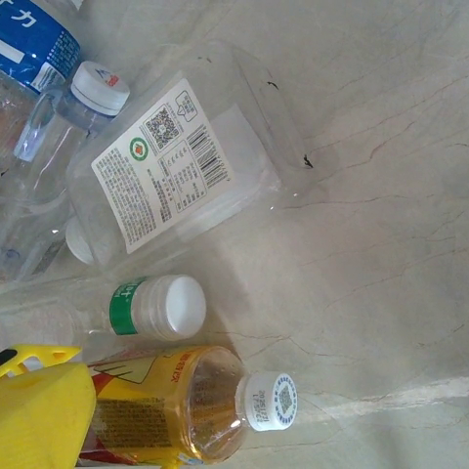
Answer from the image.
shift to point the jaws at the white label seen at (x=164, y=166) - Left by 6.2 cm, then up by 1.6 cm
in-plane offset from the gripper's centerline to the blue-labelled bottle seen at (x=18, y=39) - Left by 16.2 cm, then up by 7.8 cm
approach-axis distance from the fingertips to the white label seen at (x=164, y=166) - 13.1 cm
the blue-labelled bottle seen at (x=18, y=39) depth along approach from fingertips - 19.6 cm
